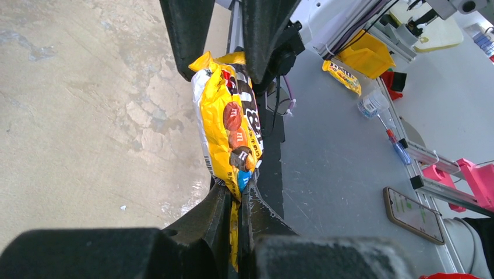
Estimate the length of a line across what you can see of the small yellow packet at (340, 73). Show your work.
True span: about 14.0 cm
Edges: (324, 61), (361, 90)
Span in pixels = sqrt((361 - 324)^2 + (90 - 61)^2) = 47 px
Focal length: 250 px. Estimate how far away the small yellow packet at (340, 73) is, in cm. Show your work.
Depth = focal length * true span / span in pixels = 250 * 14.0 / 47 = 74.5 cm
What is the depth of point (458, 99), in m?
2.25
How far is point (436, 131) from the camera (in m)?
2.29
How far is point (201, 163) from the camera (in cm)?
35.3
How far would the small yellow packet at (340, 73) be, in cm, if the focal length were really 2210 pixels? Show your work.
Depth = focal length * true span / span in pixels = 2210 * 14.0 / 47 = 658.3 cm
